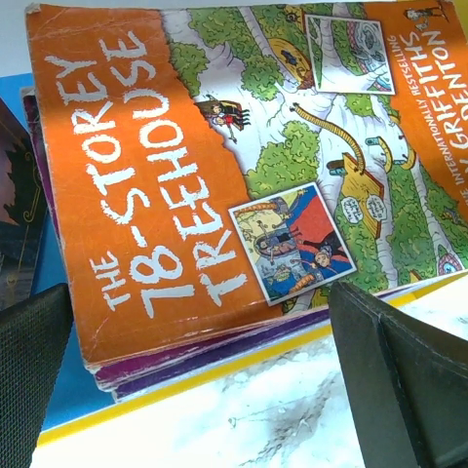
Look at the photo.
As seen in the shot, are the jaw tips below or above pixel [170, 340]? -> Above.
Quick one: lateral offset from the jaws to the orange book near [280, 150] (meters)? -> 0.030m to the right.
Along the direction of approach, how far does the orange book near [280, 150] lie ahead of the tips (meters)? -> Around 0.050m.
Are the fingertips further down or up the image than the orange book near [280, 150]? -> Down.
